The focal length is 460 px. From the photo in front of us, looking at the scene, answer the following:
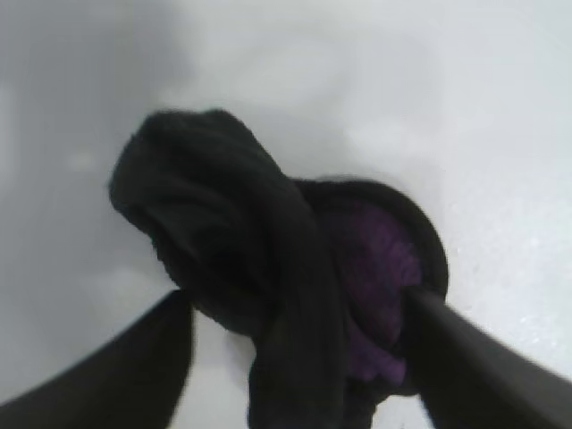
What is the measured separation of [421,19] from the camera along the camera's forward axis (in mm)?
158

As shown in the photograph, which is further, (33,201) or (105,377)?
(33,201)

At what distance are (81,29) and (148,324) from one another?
11.9 cm

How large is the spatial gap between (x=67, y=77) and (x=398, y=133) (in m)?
0.12

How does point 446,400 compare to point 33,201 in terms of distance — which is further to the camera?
point 33,201

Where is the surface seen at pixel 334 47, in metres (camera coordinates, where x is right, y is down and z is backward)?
(0.016, -0.055, -0.161)

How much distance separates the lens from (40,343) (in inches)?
6.82

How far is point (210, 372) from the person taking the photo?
16.7cm

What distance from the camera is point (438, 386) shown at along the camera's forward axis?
0.10m

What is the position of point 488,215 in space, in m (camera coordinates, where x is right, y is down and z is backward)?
(0.069, 0.004, -0.159)

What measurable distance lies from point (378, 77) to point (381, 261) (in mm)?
64

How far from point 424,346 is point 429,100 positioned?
0.294ft

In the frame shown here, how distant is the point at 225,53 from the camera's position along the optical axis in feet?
0.53

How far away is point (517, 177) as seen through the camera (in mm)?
159

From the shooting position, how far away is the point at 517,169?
6.24 inches

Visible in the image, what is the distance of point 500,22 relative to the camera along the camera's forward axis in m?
0.16

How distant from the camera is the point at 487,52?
0.16 m

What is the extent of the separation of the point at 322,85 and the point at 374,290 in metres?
0.07

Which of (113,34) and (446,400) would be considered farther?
(113,34)

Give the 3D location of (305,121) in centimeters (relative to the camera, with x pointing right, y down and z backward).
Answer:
(0.6, -2.9, -16.1)

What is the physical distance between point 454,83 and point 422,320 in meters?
0.09
